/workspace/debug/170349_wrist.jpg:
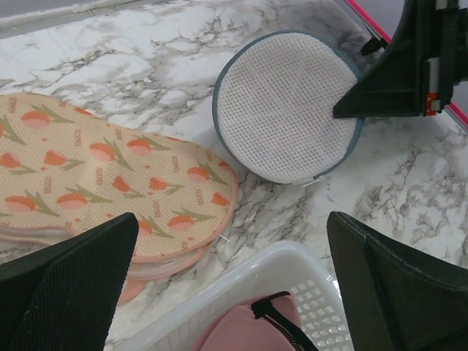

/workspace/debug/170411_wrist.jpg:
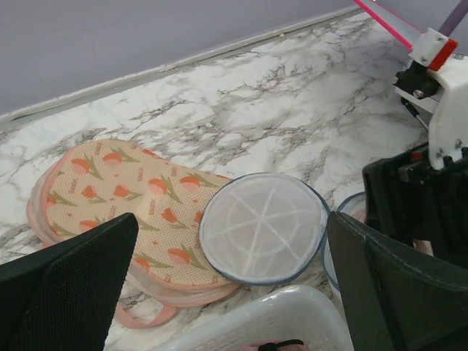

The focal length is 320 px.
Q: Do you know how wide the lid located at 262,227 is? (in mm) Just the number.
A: 155
